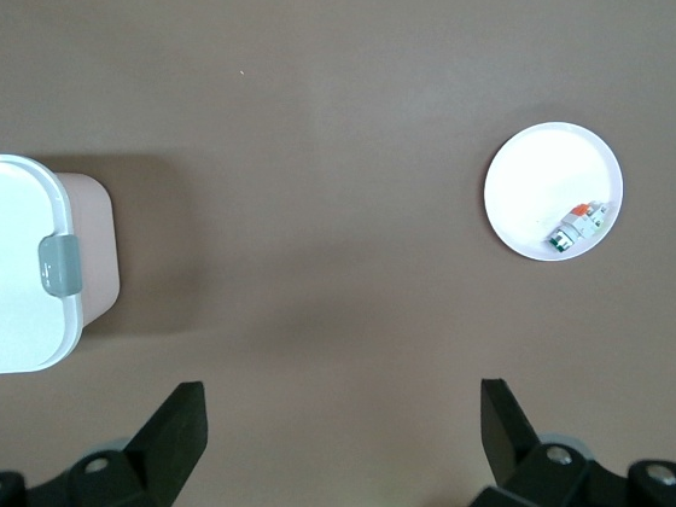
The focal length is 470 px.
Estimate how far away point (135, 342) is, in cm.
66.5
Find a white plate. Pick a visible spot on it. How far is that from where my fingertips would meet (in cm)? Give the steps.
Where the fingertips would meet: at (343, 389), depth ≈ 16.4 cm
White plate: at (553, 168), depth ≈ 62.7 cm
Forward = object depth - fingertip depth = 62.7 - 16.4 = 46.3 cm
Right of the fingertips ≈ 25.1 cm
Down from the fingertips ≈ -12.8 cm
Total distance = sqrt(forward^2 + right^2 + down^2) = sqrt(46.3^2 + 25.1^2 + (-12.8)^2) = 54.2 cm
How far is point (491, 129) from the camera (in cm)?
62.6
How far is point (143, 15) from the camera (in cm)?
61.2
